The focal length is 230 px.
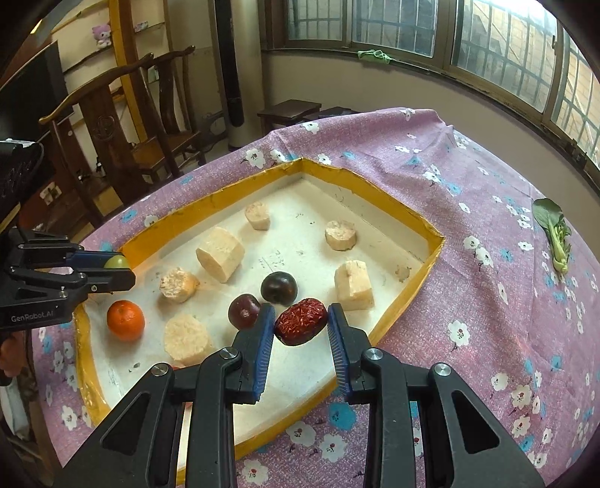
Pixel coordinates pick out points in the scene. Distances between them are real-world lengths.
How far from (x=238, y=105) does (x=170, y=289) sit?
1.77 m

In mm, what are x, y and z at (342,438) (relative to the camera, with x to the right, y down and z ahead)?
(30, 127, 115)

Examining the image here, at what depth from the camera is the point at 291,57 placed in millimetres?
1253

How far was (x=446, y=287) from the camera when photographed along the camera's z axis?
0.18 m

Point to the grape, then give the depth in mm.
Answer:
(116, 261), 146 mm

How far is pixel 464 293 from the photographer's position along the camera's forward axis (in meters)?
0.18

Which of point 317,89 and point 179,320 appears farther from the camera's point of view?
point 317,89

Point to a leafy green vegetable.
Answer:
(555,228)

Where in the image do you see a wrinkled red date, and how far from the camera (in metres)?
(301, 326), 0.111 metres

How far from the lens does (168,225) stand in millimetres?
194

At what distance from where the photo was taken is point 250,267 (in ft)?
0.66

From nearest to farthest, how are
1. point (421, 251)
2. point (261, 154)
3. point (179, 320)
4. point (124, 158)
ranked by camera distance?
point (179, 320), point (421, 251), point (261, 154), point (124, 158)

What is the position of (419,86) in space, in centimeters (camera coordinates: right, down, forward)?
(62.5, -84.0, 83.7)

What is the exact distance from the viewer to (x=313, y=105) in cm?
127.4

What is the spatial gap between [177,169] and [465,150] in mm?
932

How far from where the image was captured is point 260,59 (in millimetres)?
1308

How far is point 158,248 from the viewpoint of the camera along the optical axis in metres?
0.20

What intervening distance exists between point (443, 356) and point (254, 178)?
245 mm

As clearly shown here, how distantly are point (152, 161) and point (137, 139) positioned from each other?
2.930 feet

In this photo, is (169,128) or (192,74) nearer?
(169,128)
